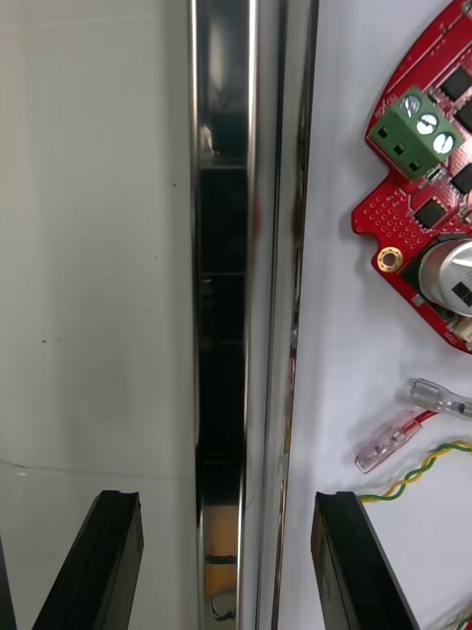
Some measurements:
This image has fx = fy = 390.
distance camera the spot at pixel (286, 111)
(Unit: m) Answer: 0.087
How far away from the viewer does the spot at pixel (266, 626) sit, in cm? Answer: 14.1
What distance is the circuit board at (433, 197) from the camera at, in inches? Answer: 3.5
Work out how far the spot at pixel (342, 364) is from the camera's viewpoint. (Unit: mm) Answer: 110
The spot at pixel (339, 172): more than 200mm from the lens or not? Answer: Nope
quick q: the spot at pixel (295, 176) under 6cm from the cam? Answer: Nope
